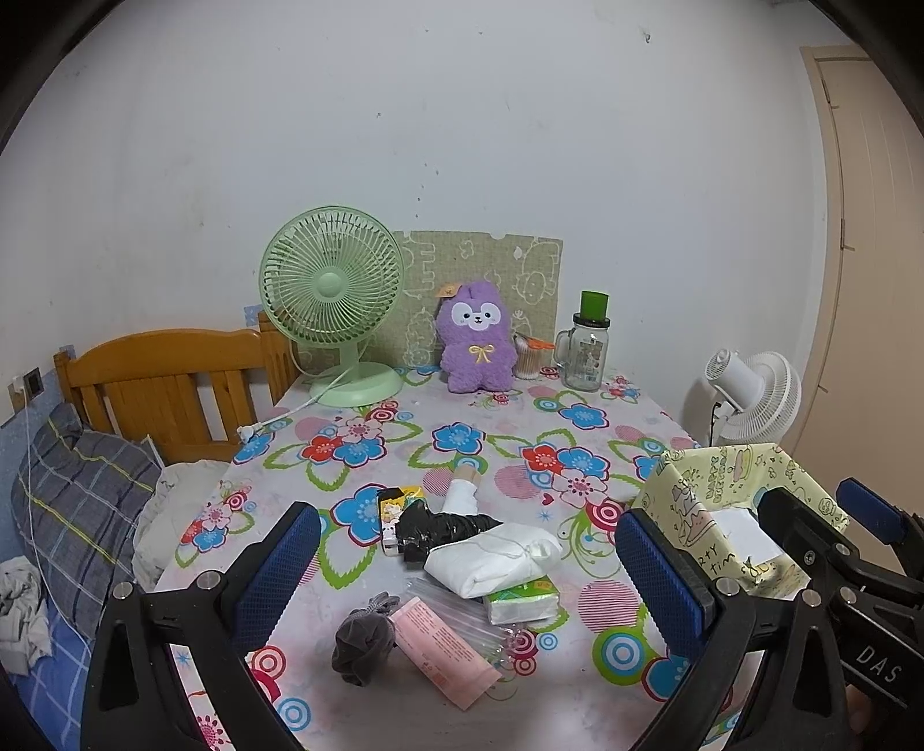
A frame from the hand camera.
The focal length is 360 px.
Which is smaller in the real world: the tissue pack or the purple plush toy? -> tissue pack
Given the green fan, is the purple plush toy left or right of it in the image? -> right
In the picture, would the tissue pack be moved right or left to get to the green fan? -> left
i need to know: does the purple plush toy go farther from the camera or closer to the camera when it's moved to the tissue pack? -> closer
To reach where the purple plush toy sits, must the pink packet move closer to the camera or farther from the camera? -> farther
In this photo, which way must the green fan travel vertically to reach the tissue pack: up or down? -> down
Measured from the camera, is the green fan closer or farther than the tissue pack? -> farther
